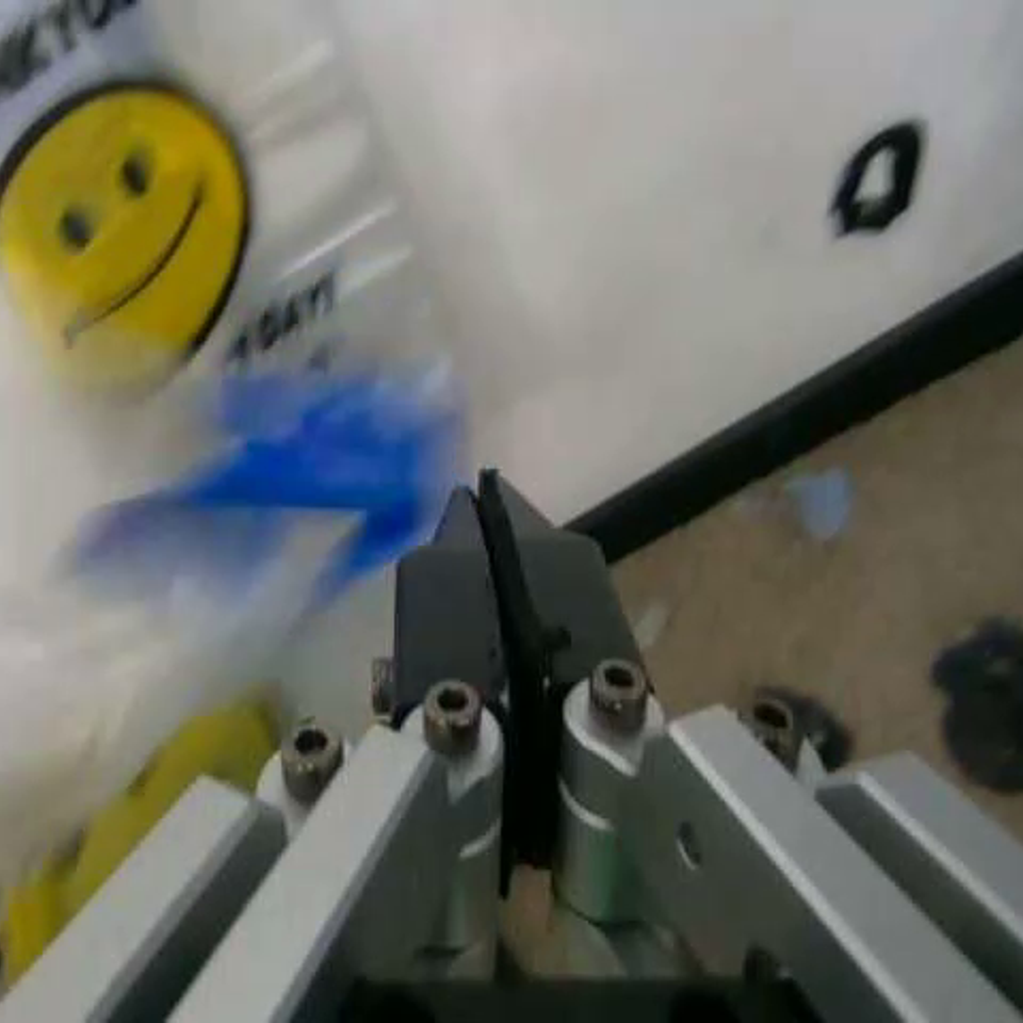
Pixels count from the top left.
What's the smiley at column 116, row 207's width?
13.1 cm
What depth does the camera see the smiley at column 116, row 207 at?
36.2 cm
